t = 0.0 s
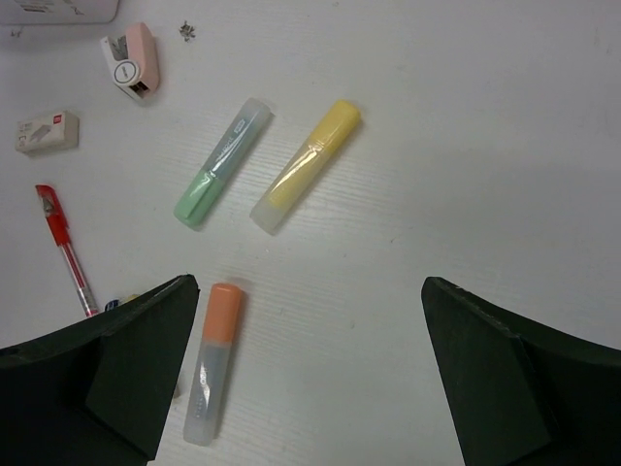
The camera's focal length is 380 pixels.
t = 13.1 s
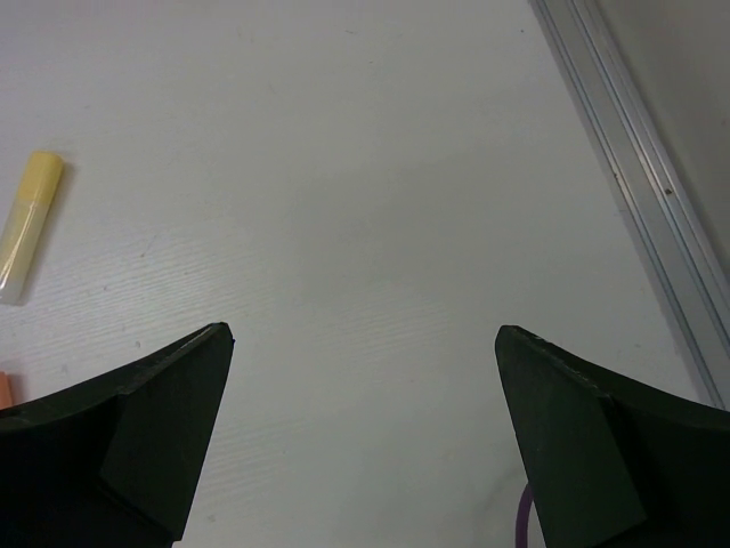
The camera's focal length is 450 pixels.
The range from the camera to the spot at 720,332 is 14.3 in.
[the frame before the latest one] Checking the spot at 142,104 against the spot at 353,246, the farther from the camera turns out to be the spot at 142,104.
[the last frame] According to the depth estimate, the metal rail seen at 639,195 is 15.4 in from the camera.
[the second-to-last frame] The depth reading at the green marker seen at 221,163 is 12.2 in.
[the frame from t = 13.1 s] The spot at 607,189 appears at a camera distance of 14.9 in.
